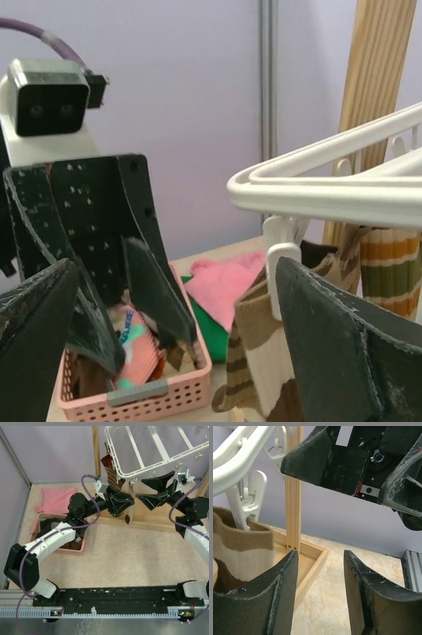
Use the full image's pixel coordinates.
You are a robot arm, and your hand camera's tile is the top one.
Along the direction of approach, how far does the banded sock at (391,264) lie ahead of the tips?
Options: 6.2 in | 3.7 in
3.7 in
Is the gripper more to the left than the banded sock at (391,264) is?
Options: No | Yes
Yes
